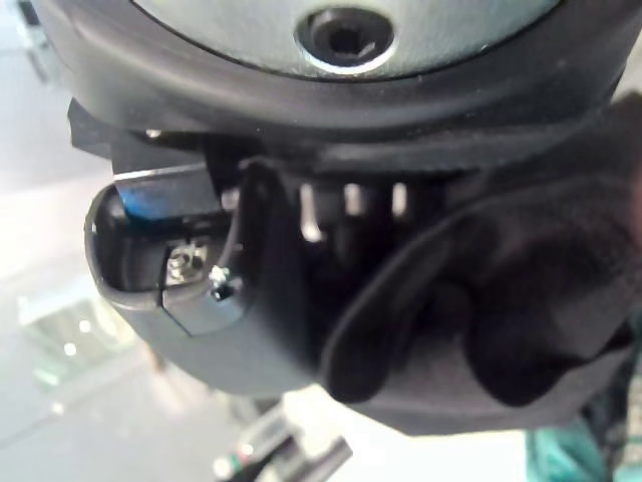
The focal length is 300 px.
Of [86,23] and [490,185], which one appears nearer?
[86,23]

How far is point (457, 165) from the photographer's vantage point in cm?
6.4

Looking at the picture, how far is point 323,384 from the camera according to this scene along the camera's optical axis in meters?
0.085

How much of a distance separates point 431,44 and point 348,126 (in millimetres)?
17

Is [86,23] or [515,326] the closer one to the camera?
[86,23]

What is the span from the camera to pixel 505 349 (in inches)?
3.14

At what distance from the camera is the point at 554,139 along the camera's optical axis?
0.061 meters

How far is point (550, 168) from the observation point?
0.069m

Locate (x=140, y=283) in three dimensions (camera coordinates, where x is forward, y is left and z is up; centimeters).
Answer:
(6.3, 3.9, -0.8)

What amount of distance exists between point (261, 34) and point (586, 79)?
0.053 metres

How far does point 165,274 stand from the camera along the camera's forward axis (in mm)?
62

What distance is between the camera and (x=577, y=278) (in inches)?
2.91

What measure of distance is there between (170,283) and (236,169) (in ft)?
0.088

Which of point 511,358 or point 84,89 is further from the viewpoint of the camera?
point 511,358

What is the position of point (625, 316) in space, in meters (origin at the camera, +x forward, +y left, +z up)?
(0.071, -0.071, -0.017)

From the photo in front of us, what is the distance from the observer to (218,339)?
0.069 m

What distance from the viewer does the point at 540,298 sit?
0.254ft

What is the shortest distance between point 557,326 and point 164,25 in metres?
0.103

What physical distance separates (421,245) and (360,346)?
1.25 inches

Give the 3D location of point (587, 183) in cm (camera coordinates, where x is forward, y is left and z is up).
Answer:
(6.9, -6.0, 1.4)
